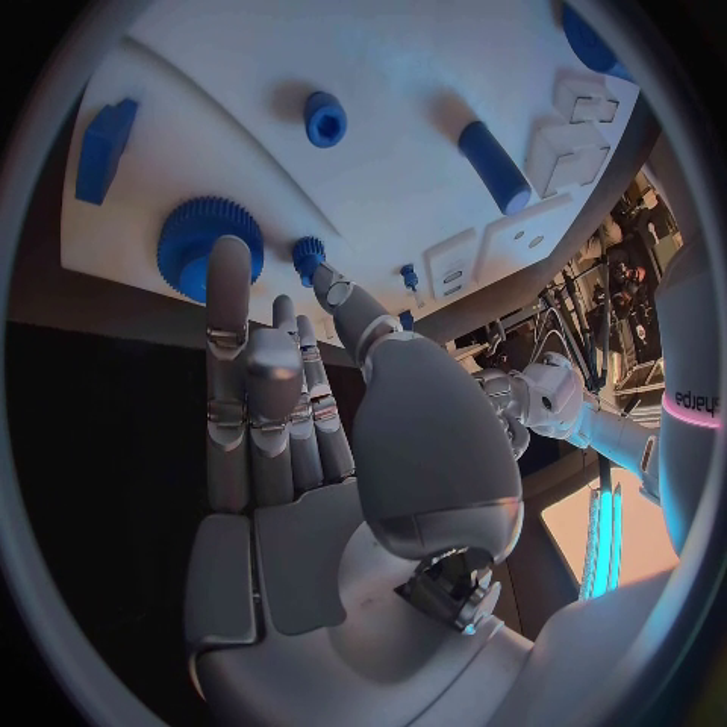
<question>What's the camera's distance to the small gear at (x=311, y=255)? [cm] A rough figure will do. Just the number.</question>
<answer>11</answer>
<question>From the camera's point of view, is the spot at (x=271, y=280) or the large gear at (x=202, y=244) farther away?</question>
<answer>spot at (x=271, y=280)</answer>
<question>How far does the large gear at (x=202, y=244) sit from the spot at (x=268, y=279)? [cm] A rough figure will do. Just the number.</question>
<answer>7</answer>
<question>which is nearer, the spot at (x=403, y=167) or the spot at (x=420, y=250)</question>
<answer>spot at (x=403, y=167)</answer>
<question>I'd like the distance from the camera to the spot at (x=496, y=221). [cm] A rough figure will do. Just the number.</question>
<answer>15</answer>
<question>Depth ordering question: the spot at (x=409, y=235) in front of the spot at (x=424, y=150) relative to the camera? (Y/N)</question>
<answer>N.</answer>
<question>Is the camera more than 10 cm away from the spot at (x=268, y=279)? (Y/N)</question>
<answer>Y.</answer>
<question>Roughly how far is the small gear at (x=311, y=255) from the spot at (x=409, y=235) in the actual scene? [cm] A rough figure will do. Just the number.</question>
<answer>8</answer>
